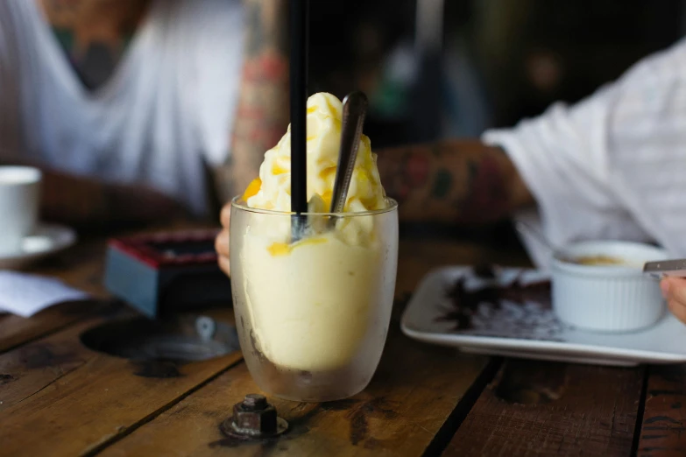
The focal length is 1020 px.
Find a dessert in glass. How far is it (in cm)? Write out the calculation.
Location: (314, 272)
Opposite edges: (309, 398), (322, 94)
Size in the image = sqrt((322 - 309)^2 + (398 - 94)^2) = 304 px
True size ≈ 17.2 cm
Depth = focal length * true size / size in the image = 1020 * 17.2 / 304 = 57.7 cm
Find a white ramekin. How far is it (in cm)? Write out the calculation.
Location: (607, 287)
Opposite edges: (552, 284), (660, 291)
Size in the image = sqrt((660 - 552)^2 + (291 - 284)^2) = 108 px
True size ≈ 7.4 cm
Depth = focal length * true size / size in the image = 1020 * 7.4 / 108 = 69.9 cm
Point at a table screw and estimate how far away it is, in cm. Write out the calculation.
Location: (254, 419)
Opposite edges: (222, 423), (285, 420)
Size in the image = sqrt((285 - 222)^2 + (423 - 420)^2) = 63 px
True size ≈ 3.4 cm
Depth = focal length * true size / size in the image = 1020 * 3.4 / 63 = 55.0 cm
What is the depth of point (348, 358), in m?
0.58
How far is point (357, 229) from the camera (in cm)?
56.7
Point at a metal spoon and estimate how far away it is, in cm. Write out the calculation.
Location: (348, 148)
Opposite edges: (332, 225), (358, 92)
Size in the image = sqrt((358 - 332)^2 + (225 - 92)^2) = 136 px
True size ≈ 7.3 cm
Depth = focal length * true size / size in the image = 1020 * 7.3 / 136 = 54.8 cm
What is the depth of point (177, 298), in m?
0.77
